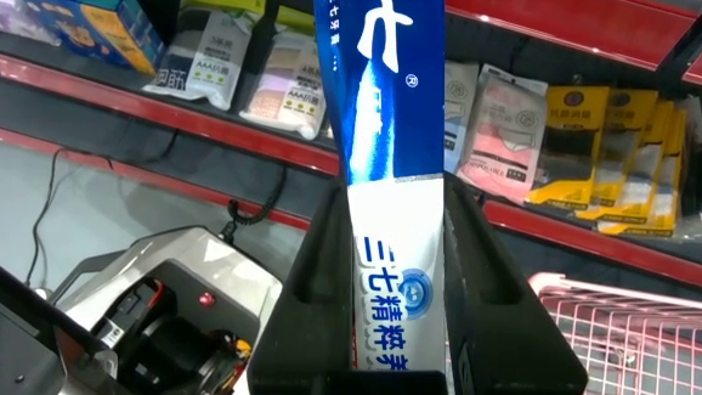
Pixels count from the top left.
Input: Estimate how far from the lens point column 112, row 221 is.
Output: In this image, the depth of point column 112, row 221 is roughly 1.133 metres.
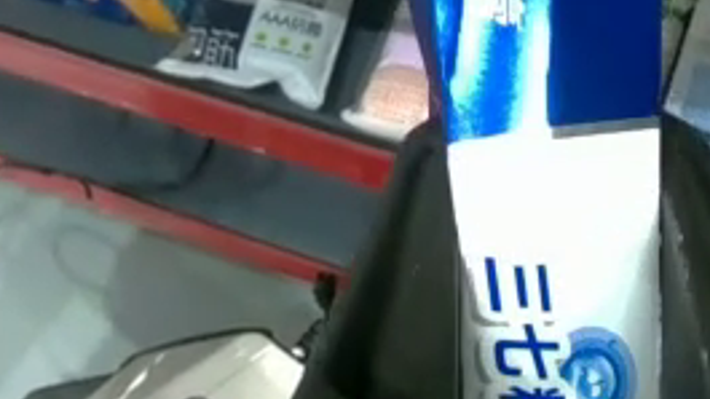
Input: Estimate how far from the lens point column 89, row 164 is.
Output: In this image, the depth of point column 89, row 164 is roughly 1.249 metres.
